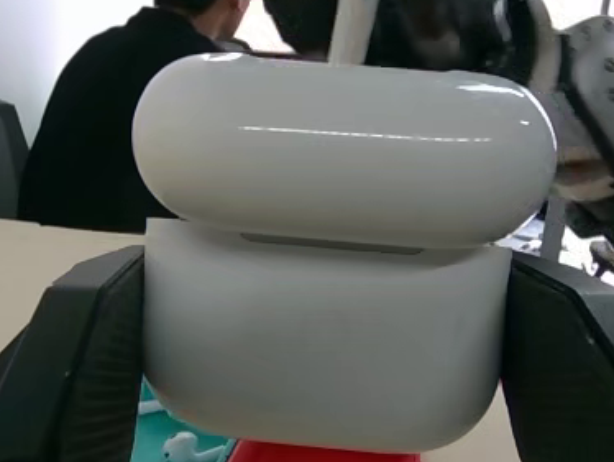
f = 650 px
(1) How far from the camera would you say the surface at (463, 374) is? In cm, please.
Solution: ~8.6 cm
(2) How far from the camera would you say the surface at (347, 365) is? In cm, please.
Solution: ~8.6 cm
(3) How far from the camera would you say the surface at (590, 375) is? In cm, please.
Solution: ~7.0 cm
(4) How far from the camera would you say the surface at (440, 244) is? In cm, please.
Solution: ~8.4 cm
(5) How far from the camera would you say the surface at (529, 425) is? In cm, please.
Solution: ~8.5 cm
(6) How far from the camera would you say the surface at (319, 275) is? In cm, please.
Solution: ~8.5 cm
